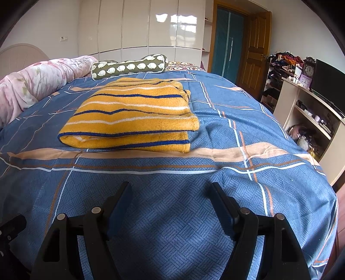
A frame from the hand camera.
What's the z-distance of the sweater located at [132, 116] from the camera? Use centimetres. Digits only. 16.8
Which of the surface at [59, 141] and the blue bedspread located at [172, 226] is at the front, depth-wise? blue bedspread located at [172, 226]
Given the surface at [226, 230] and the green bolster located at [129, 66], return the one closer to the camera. surface at [226, 230]
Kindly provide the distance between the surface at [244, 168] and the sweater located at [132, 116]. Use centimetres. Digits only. 16.0
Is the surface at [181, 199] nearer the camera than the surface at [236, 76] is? Yes
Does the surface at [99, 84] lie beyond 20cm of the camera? Yes
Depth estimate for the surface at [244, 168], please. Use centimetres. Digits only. 14.6
